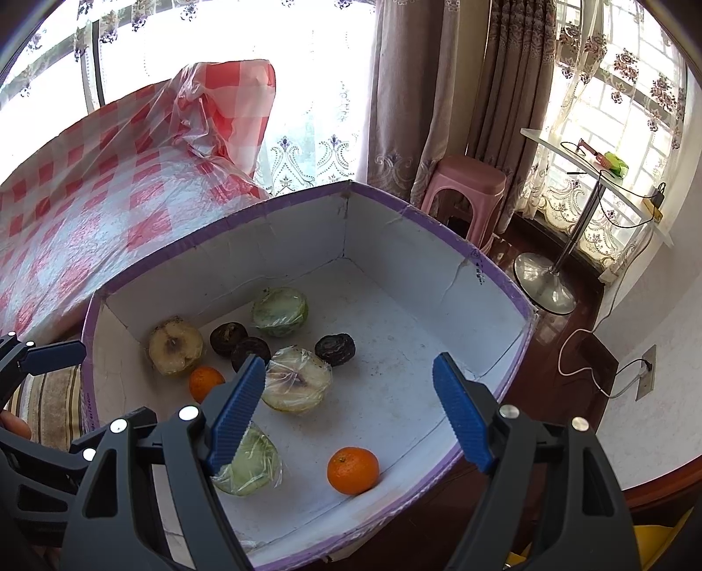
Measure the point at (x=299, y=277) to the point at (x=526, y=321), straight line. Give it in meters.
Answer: approx. 0.264 meters
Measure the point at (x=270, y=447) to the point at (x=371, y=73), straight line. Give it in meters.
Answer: approx. 1.089 meters
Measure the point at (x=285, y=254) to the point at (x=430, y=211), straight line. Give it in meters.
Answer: approx. 0.959 meters
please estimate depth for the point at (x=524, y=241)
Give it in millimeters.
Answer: approx. 1396 millimeters
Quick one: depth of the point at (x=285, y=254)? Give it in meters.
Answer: approx. 0.306 meters
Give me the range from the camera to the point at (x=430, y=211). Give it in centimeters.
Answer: approx. 111.2 centimeters
